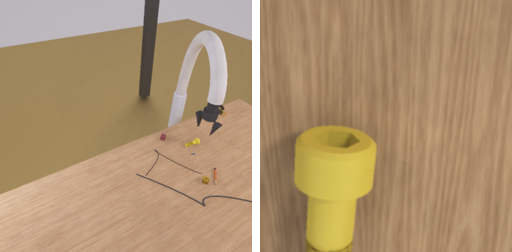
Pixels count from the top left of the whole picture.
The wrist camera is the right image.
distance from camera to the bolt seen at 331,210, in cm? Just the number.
17.9

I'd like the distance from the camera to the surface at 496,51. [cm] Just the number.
18.1

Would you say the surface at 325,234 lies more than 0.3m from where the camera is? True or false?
false

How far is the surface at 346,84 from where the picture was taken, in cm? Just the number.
18.7

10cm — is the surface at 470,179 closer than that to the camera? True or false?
false

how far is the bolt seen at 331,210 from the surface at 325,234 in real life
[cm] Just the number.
1.1

